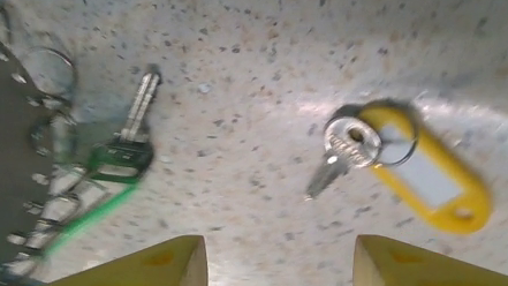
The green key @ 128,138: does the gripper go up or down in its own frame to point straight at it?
down

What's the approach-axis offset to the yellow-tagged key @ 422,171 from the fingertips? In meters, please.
0.041

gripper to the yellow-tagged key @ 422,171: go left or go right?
right

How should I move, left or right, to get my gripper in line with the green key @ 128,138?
left

